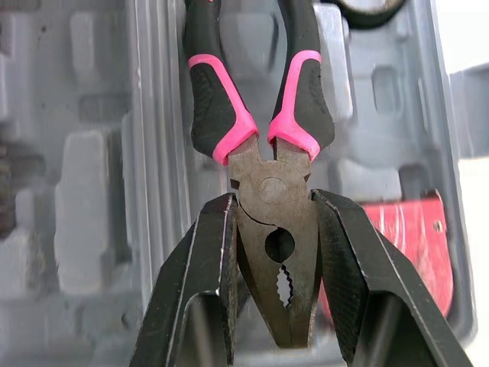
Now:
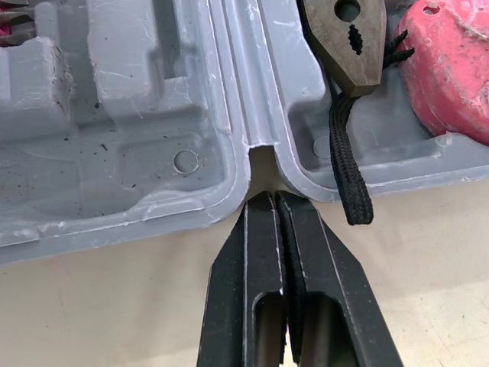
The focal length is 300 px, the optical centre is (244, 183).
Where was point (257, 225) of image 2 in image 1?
on the gripper
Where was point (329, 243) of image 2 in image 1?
on the gripper
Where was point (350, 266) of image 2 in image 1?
on the gripper
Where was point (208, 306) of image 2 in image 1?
on the gripper
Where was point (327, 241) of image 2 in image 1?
on the gripper
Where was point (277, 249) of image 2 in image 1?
on the gripper
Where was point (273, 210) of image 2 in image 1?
on the gripper
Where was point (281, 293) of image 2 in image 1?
on the gripper
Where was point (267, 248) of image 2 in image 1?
on the gripper
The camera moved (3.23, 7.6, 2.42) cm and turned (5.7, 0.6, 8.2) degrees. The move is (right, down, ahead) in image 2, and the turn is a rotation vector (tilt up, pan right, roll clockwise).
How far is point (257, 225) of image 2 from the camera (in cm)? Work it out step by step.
Match in image 1: it moves with the camera, so can't triangulate
Estimated depth ≈ 7.5 cm
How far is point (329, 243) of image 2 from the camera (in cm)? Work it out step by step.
Match in image 1: it moves with the camera, so can't triangulate
Estimated depth ≈ 6.9 cm
